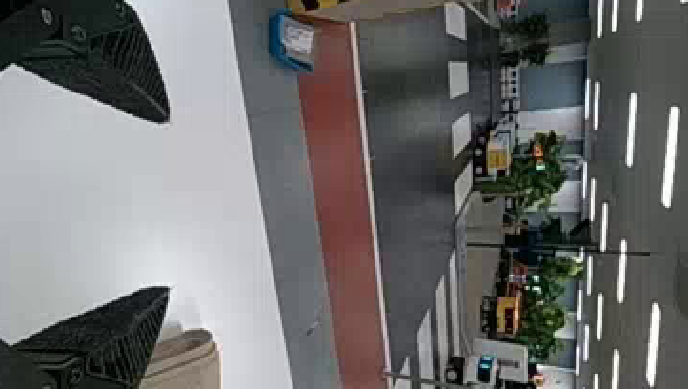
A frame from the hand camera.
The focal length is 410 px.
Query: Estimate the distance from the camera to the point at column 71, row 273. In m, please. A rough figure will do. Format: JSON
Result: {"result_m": 0.3}
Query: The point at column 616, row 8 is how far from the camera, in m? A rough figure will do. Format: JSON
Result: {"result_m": 8.9}
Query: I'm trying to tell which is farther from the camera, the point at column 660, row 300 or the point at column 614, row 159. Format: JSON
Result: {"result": "point at column 614, row 159"}
